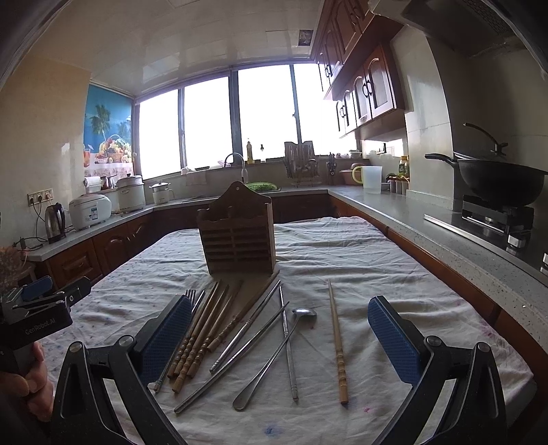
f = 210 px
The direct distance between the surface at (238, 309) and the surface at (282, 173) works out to 70.6 inches.
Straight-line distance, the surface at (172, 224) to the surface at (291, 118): 62.7 inches.
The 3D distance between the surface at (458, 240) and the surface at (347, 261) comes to 10.4 inches.
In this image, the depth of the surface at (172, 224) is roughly 62.5 inches.
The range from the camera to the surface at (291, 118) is 78.8 inches.
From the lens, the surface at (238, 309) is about 12.2 inches away.
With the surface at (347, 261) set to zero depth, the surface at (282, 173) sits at 60.0 inches.
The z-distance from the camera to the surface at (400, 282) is 12.8 inches.
